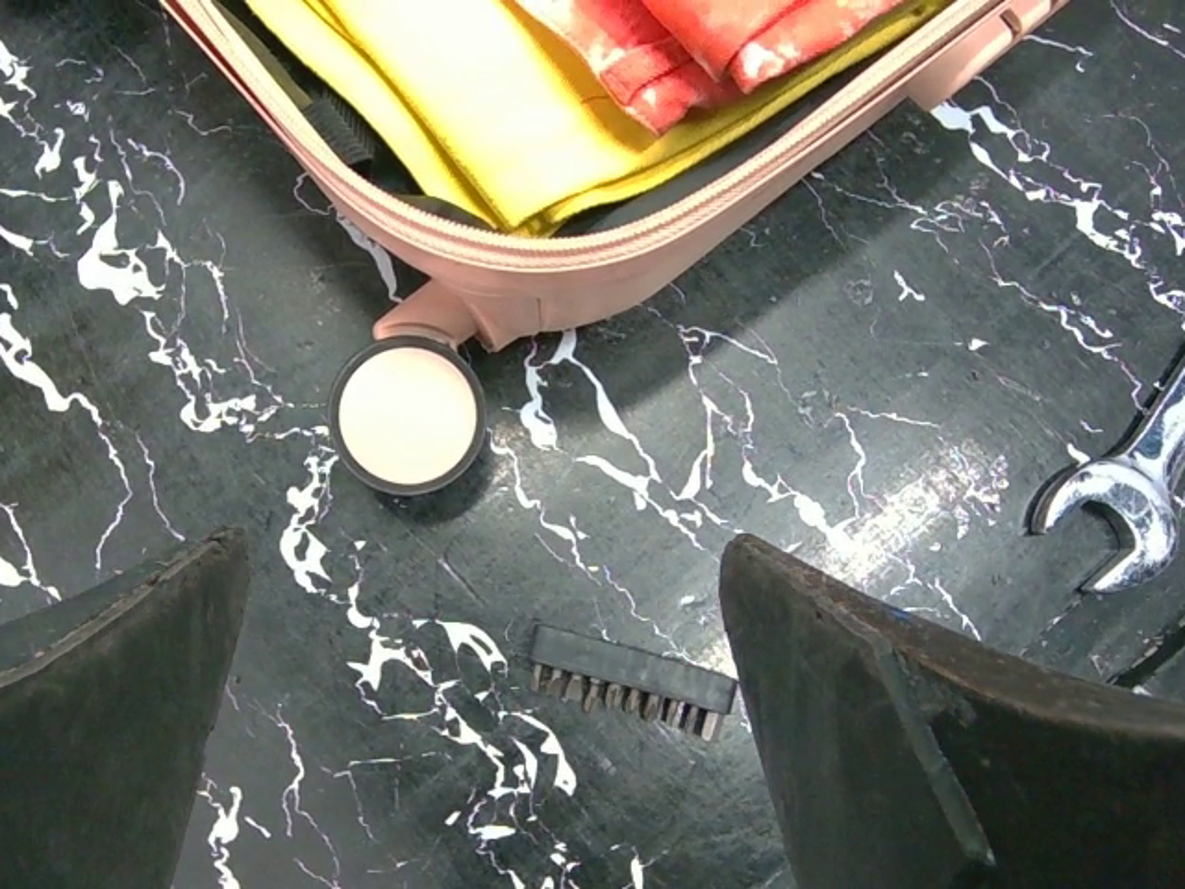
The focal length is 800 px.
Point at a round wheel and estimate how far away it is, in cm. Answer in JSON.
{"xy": [406, 399], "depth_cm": 26.9}
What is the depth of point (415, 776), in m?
0.301
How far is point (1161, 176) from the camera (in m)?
0.327
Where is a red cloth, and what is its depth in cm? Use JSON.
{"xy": [678, 54], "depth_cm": 27.5}
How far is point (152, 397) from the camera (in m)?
0.330
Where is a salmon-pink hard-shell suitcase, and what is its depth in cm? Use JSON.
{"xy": [510, 287], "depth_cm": 22.8}
